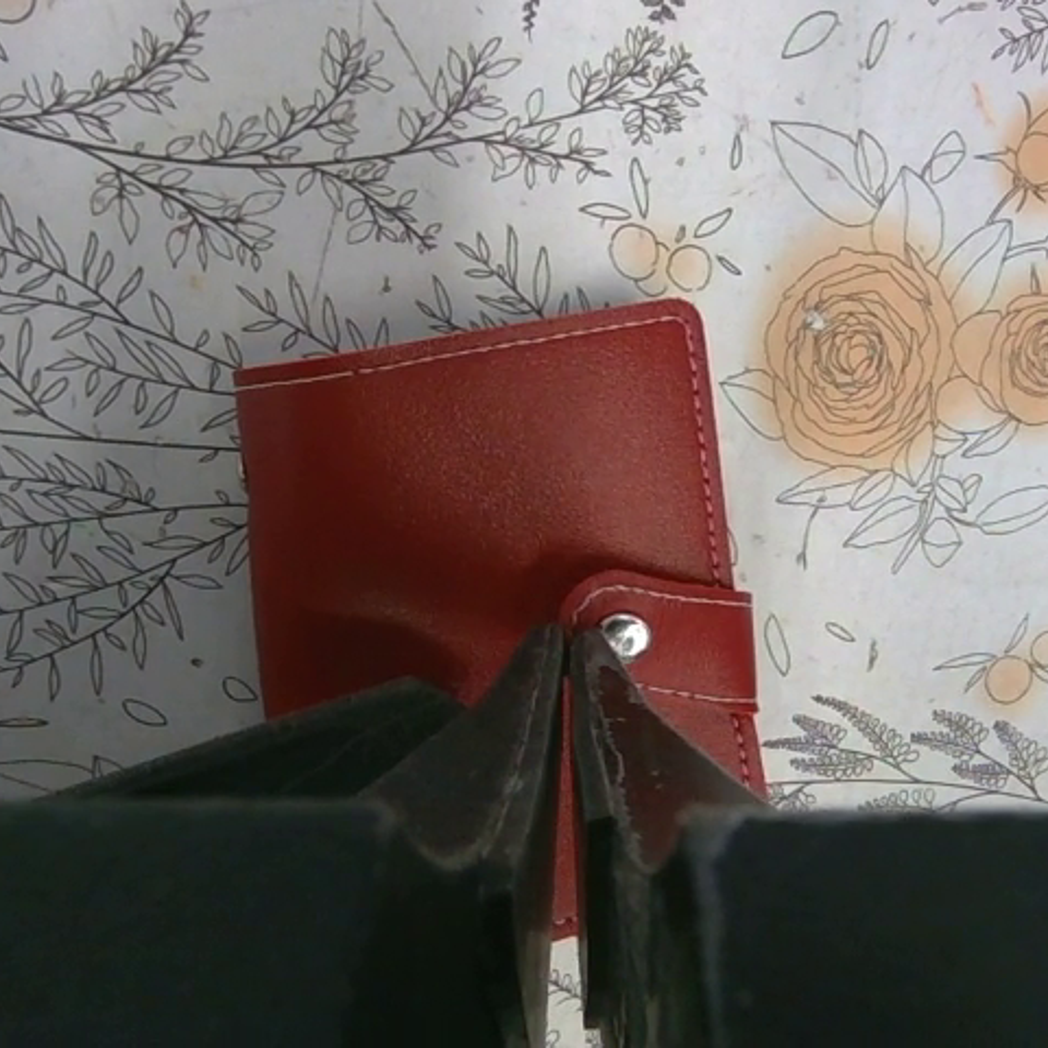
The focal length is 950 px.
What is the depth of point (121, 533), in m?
0.151
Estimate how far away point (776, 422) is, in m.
0.176
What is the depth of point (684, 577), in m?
0.162
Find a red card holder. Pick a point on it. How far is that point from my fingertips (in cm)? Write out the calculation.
Where the fingertips would meet: pixel (565, 651), depth ≈ 14.9 cm
Red card holder: pixel (487, 470), depth ≈ 15.2 cm
Ahead = object depth - fingertip depth = 15.2 - 14.9 = 0.3 cm
Right of the fingertips ≈ -1.2 cm
Down from the fingertips ≈ -2.9 cm
Straight-line distance = sqrt(ahead^2 + right^2 + down^2) = sqrt(0.3^2 + (-1.2)^2 + (-2.9)^2) = 3.2 cm
